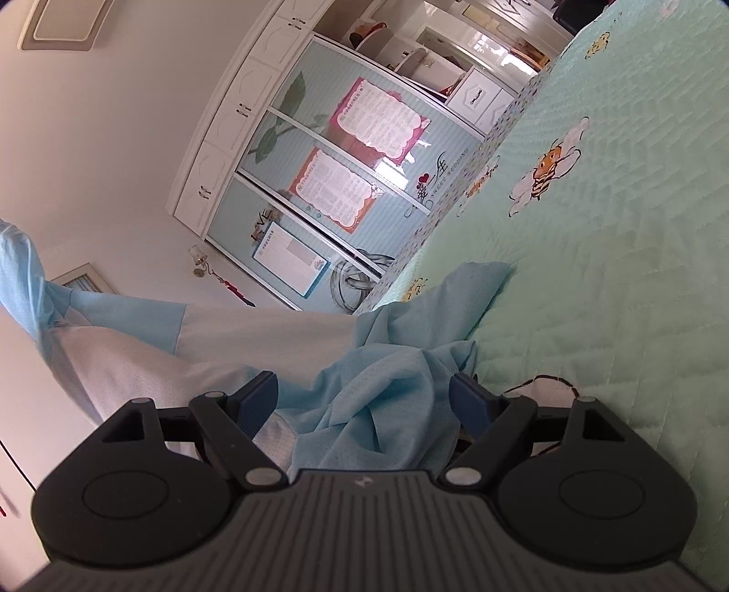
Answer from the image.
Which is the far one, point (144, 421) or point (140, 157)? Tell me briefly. The farther one is point (140, 157).
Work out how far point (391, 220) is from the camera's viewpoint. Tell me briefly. About 2.60 meters from the camera.
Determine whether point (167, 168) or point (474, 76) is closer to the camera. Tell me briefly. Point (474, 76) is closer.
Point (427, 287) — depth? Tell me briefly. Point (427, 287) sits about 0.52 meters away.
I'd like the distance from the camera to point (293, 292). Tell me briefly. It's about 3.01 meters away.
